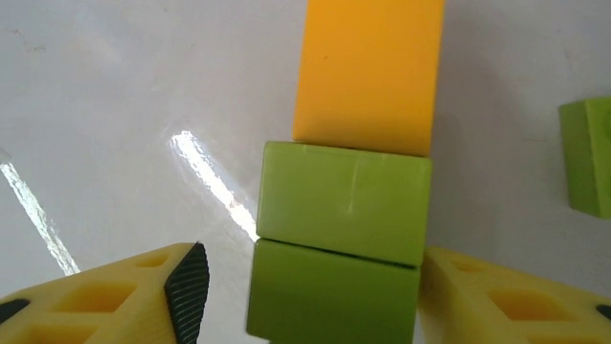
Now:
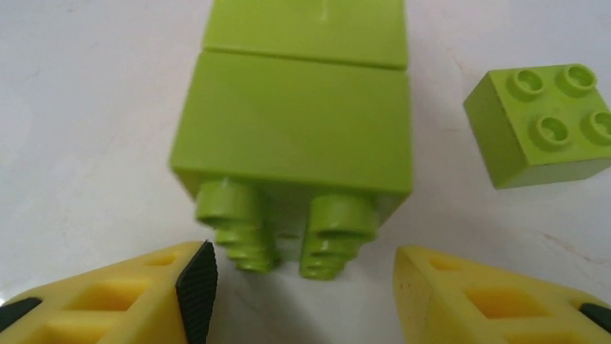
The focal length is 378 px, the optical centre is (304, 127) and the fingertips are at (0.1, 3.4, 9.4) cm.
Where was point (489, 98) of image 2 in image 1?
[581, 128]
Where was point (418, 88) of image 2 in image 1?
[505, 89]
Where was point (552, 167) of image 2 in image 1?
out of view
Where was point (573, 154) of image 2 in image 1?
out of view
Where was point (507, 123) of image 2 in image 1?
[590, 166]
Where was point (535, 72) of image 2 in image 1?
out of view
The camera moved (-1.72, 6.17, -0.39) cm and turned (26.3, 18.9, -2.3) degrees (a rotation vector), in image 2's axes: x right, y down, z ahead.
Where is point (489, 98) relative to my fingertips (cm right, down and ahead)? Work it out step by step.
Match in image 1: (581, 128)
Lens distortion: small
Without the rotation = (581, 128) rotated by (-26.3, -18.9, 2.3) degrees = (436, 309)
Parallax in y = 309 - 98 = 211 px
Pixels from centre = 309 - 127 = 182 px
Depth = (focal length * move down - pixels from centre * move ahead) / parallax = (378 * 6.17 - 182 * (-0.39)) / 211 = (2332.26 - (-70.98)) / 211 = 2403.24 / 211 = 11.4 cm
Right of the camera = (x - centre x) * depth / focal length = (489 - 304) * 11.4 / 378 = 5.6 cm
Down from the camera = (y - centre y) * depth / focal length = (98 - 127) * 11.4 / 378 = -0.9 cm
From the fingertips = (right, down, depth) - fingertips = (5.6, -0.9, 11.4) - (0.1, 3.4, 9.4) = (5.5, -4.3, 2.0) cm
Is that point where the fingertips would close? no
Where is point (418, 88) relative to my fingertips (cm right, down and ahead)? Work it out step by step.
Match in image 1: (505, 89)
Lens distortion: small
Without the rotation = (505, 89) rotated by (-26.3, -18.9, 2.3) degrees = (368, 270)
Parallax in y = 270 - 88 = 182 px
Pixels from centre = 270 - 127 = 143 px
Depth = (focal length * move down - pixels from centre * move ahead) / parallax = (378 * 6.17 - 143 * (-0.39)) / 182 = (2332.26 - (-55.77)) / 182 = 2388.03 / 182 = 13.1 cm
Right of the camera = (x - centre x) * depth / focal length = (418 - 304) * 13.1 / 378 = 4.0 cm
Down from the camera = (y - centre y) * depth / focal length = (88 - 127) * 13.1 / 378 = -1.4 cm
From the fingertips = (right, down, depth) - fingertips = (4.0, -1.4, 13.1) - (0.1, 3.4, 9.4) = (3.9, -4.8, 3.7) cm
Is that point where the fingertips would close? no
